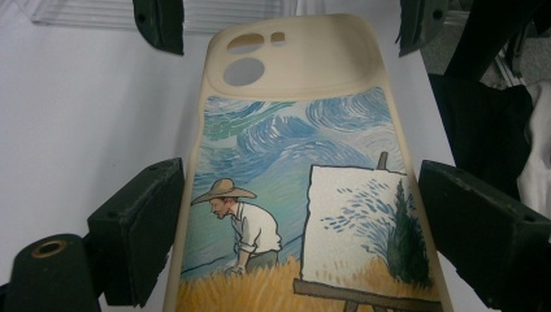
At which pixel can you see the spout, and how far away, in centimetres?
Spout not found

